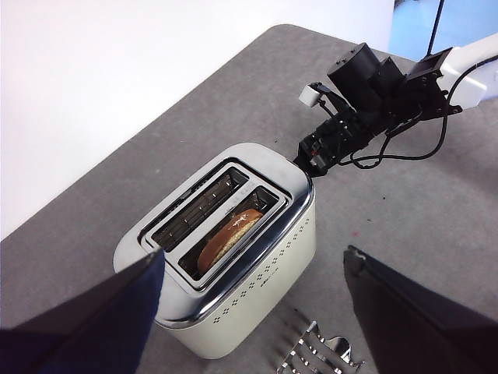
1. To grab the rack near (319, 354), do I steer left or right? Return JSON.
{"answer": "right"}
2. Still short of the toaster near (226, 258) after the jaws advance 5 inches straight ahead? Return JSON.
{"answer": true}
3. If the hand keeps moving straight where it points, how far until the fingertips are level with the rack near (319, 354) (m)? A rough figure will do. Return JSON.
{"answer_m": 0.26}
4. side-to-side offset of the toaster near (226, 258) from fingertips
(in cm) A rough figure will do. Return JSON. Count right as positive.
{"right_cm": -3}
